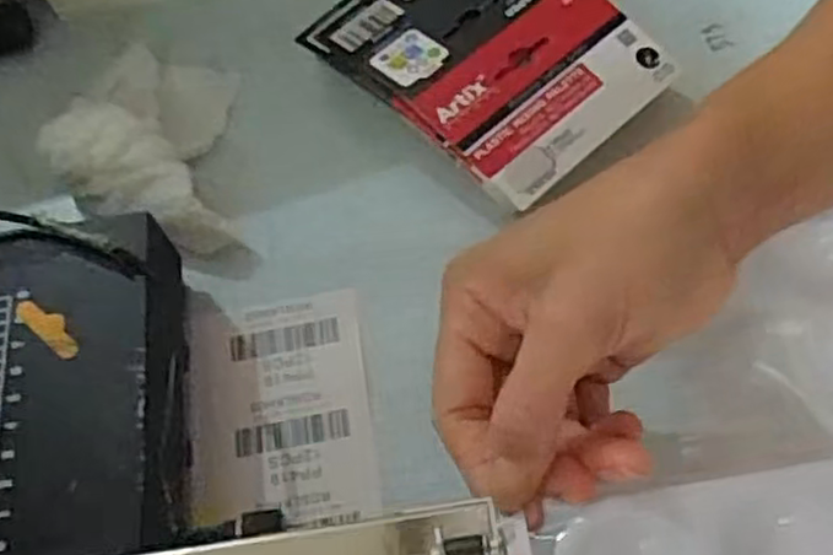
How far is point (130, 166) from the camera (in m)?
0.37
